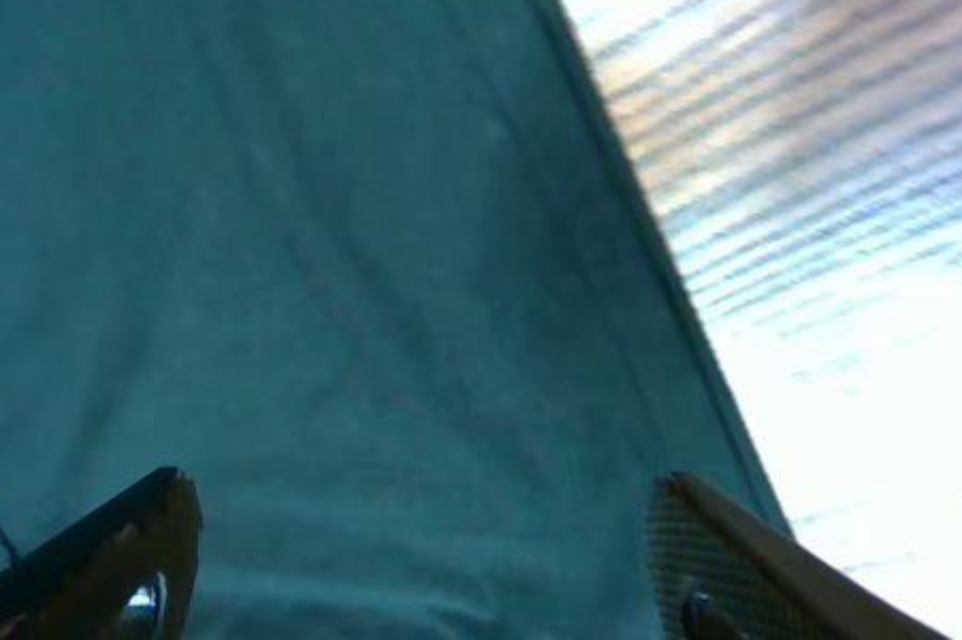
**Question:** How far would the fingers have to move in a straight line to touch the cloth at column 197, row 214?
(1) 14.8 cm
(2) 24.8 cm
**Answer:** 1

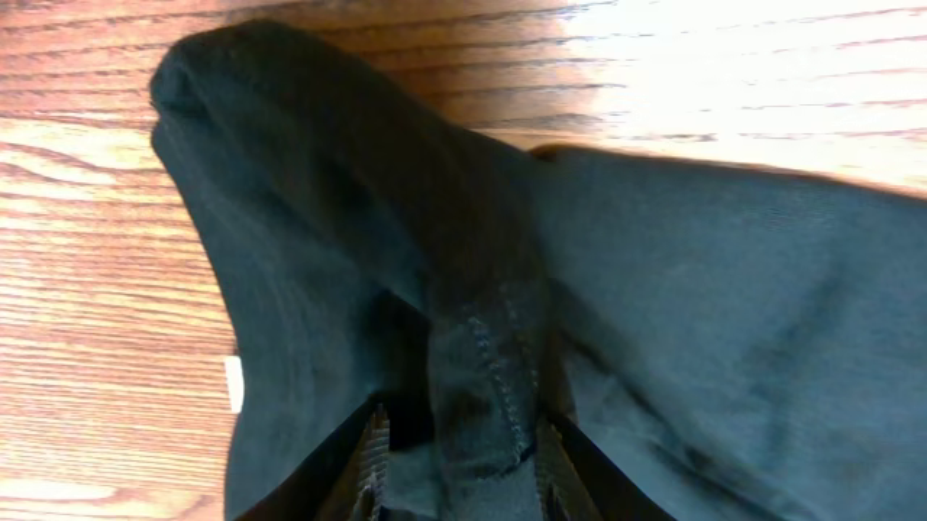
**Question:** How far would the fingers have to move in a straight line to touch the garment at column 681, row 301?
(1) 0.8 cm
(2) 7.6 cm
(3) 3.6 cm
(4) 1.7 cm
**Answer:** 2

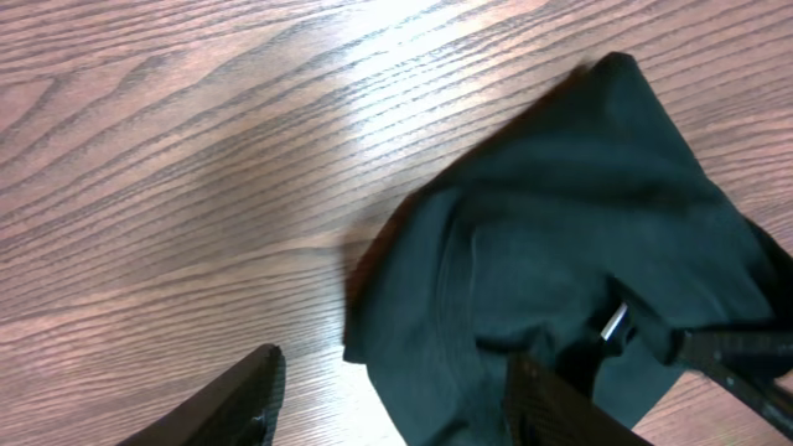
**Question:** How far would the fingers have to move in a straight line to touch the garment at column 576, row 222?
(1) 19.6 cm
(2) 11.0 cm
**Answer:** 1

